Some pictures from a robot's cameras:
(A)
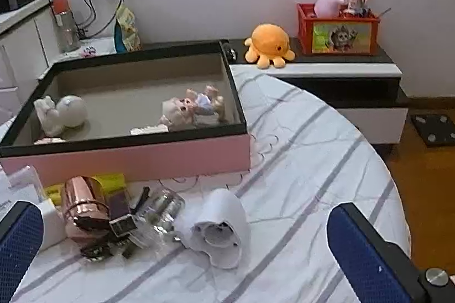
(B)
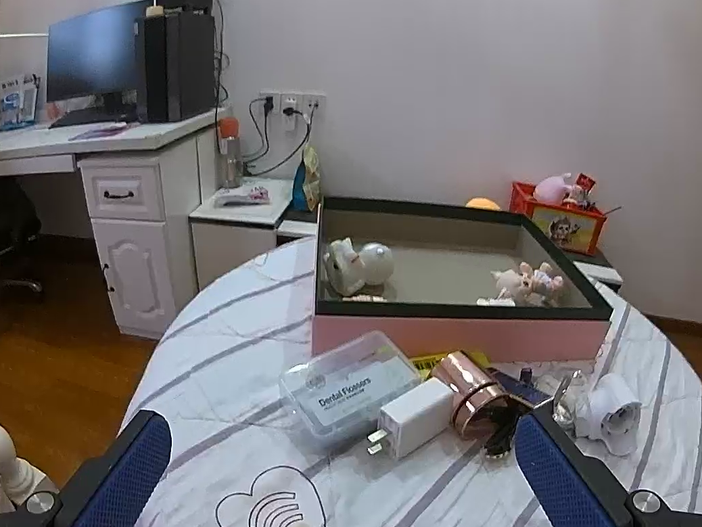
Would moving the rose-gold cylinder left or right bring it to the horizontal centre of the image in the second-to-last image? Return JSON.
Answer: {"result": "right"}
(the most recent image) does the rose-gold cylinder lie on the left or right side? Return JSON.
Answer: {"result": "right"}
